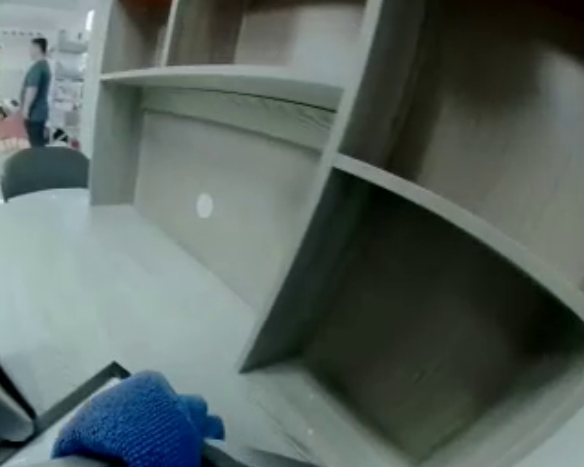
1. Is the spot at pixel 130,343 at a shallower depth than the cloth @ 143,445? Yes or no?
No
2. Is the spot at pixel 423,178 farther from the camera than the spot at pixel 231,121, or is it the other way around?
The spot at pixel 231,121
3. Distance to the spot at pixel 151,336 exceeds distance to the spot at pixel 70,352 by how much (cm)?
About 8.9 cm
4. Please compute the straight-line distance between the spot at pixel 70,352 and the cloth @ 143,445. [cm]
About 27.2 cm
5. Is it more than 22 cm from the camera to the spot at pixel 365,304? Yes or no?
Yes
6. Depth of the spot at pixel 226,191 from the viewer (cm)?
About 52.0 cm
7. Based on this photo, what's the distance between the spot at pixel 130,343 and the spot at pixel 423,178 (cm)?
About 41.0 cm
